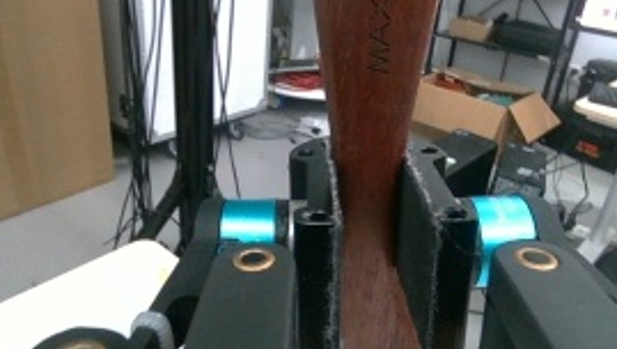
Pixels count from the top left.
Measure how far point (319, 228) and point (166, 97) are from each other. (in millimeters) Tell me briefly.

The distance from point (319, 228) to point (166, 97) is 1746 mm.

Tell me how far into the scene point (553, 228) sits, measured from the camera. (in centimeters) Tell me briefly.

Point (553, 228) lies at roughly 7.9 cm from the camera.

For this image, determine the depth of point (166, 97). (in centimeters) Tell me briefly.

The estimated depth of point (166, 97) from the camera is 173.0 cm.

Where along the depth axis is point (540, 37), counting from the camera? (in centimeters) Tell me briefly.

Looking through the camera, point (540, 37) is about 245.1 cm away.

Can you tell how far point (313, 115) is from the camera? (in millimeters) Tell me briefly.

Point (313, 115) sits 2731 mm from the camera.

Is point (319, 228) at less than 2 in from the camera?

No.

